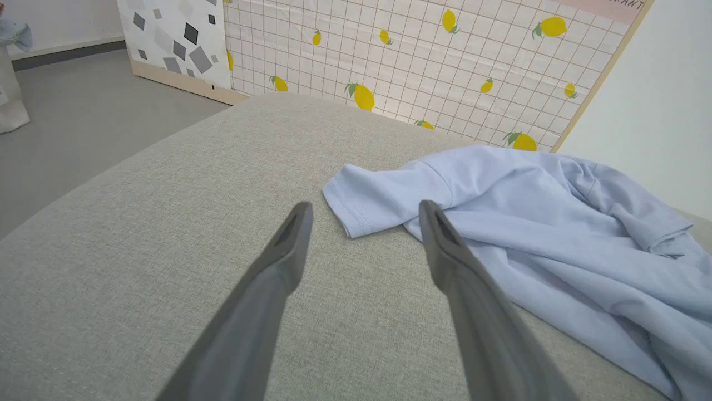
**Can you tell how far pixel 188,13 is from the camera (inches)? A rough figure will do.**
39 in

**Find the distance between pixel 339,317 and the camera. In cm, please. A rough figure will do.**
19 cm

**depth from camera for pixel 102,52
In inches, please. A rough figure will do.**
55 in

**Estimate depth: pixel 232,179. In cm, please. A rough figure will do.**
28 cm

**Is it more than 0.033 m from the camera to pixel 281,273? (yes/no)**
Yes

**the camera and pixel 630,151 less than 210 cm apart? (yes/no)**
Yes

